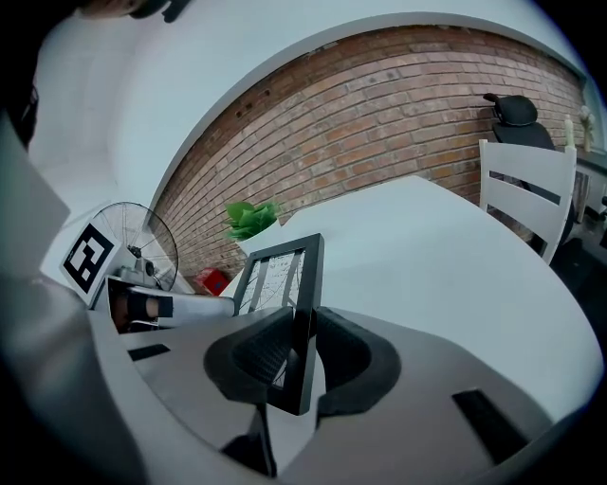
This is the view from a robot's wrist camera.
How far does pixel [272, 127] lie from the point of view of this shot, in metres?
Roughly 0.596 metres.

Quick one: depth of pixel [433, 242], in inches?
Around 7.1 inches.

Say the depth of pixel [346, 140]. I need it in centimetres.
Pixel [346, 140] sits about 54.6 centimetres away.

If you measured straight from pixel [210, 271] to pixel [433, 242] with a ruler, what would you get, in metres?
I get 1.627 metres.

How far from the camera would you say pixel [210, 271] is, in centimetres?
I'd say 128.3 centimetres.

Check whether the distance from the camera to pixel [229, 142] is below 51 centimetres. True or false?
false

